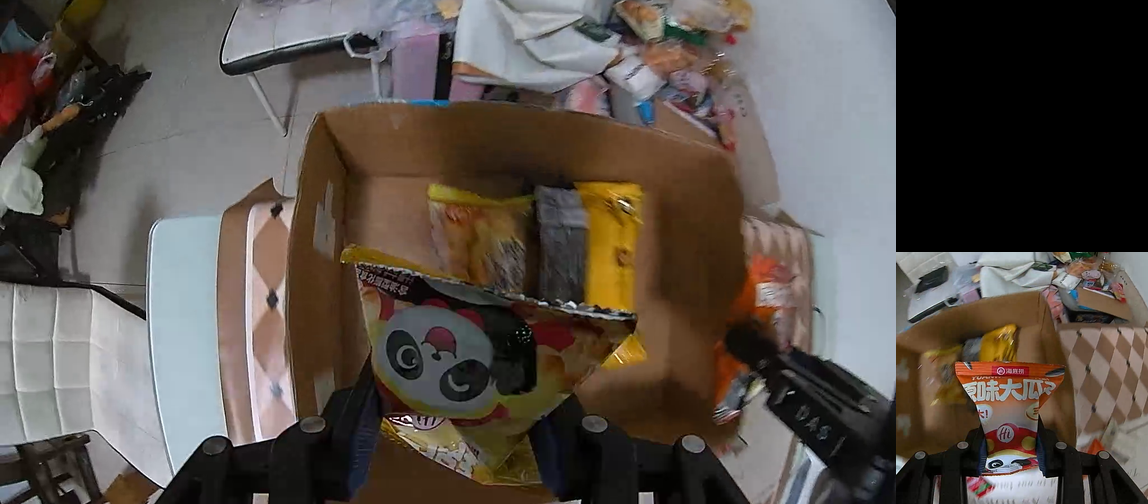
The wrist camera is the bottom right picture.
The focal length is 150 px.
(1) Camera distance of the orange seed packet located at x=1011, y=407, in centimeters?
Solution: The orange seed packet located at x=1011, y=407 sits about 9.3 centimeters away.
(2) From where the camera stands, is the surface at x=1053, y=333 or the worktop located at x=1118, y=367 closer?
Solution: Looks like the surface at x=1053, y=333.
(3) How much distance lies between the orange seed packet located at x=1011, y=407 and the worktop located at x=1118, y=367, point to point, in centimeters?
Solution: Looks like 30.1 centimeters.
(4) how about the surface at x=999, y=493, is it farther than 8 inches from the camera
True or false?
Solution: true
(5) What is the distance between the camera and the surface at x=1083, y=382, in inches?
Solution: That's 11.1 inches.
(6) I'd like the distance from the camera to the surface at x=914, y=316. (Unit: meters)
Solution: Roughly 0.664 meters from the viewpoint.
